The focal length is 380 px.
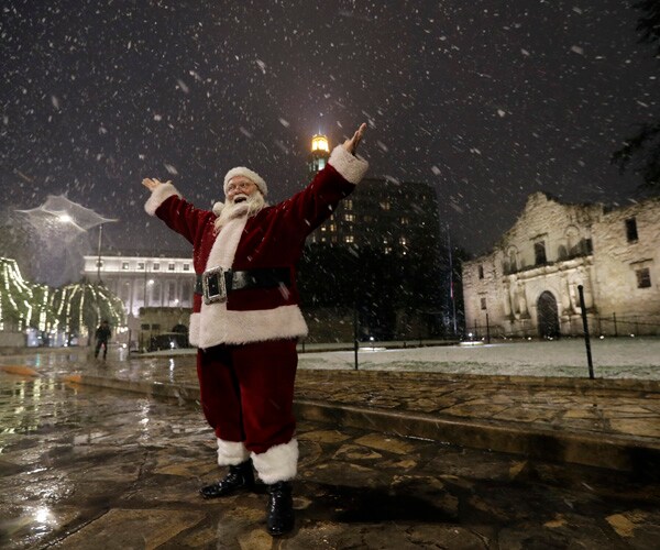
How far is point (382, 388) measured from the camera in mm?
5434

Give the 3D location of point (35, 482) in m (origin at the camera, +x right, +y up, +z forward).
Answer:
(-1.85, -1.31, 2.41)

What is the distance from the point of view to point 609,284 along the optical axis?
23.7m

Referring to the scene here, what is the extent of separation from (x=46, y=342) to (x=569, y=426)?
56.1m

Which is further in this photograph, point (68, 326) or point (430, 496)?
point (68, 326)

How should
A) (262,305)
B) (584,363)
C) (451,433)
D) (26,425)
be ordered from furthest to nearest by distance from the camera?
(584,363)
(26,425)
(451,433)
(262,305)

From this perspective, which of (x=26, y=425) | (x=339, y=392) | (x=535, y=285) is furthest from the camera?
(x=535, y=285)

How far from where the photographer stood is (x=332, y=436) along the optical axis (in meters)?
3.44

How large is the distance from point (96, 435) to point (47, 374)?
27.6 feet

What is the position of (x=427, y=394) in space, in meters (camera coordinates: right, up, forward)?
(1.21, -1.49, 4.77)

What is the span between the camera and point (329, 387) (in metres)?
5.73

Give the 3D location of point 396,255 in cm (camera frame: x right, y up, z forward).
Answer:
(694, 201, 3994)

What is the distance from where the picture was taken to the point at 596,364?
23.4ft

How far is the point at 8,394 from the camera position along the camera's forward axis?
652cm

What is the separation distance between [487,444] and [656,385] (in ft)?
9.56

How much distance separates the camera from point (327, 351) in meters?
18.3

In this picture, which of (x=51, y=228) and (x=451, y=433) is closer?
(x=451, y=433)

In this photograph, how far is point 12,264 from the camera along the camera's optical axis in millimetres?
22141

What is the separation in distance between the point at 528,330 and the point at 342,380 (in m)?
25.7

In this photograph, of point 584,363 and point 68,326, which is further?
point 68,326

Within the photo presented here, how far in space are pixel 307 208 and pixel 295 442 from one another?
134cm

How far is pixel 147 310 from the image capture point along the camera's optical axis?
34.3m

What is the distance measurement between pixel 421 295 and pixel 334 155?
127 ft
